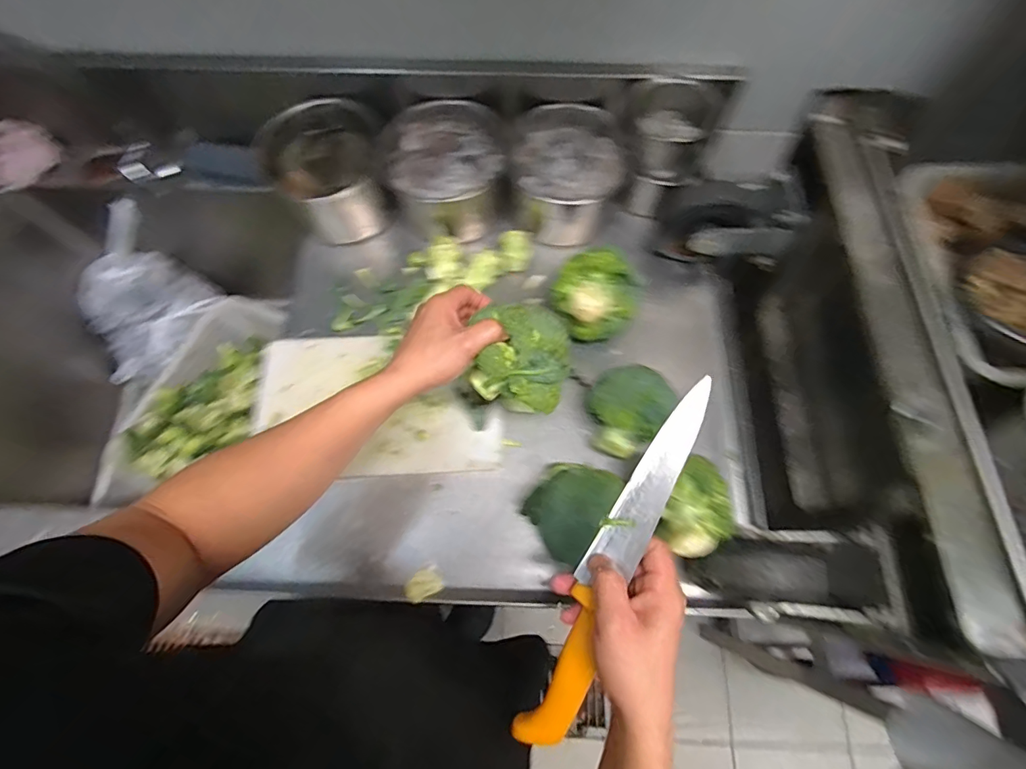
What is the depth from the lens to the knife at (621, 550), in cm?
37.5
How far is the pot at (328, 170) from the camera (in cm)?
68.7
